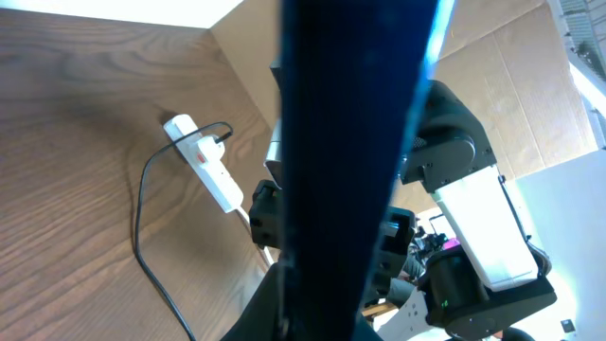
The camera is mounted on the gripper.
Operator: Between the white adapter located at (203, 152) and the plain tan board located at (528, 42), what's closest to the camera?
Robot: the white adapter
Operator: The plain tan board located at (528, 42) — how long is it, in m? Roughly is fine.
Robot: 0.39 metres
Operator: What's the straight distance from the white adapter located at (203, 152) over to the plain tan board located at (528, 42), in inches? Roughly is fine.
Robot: 31 inches
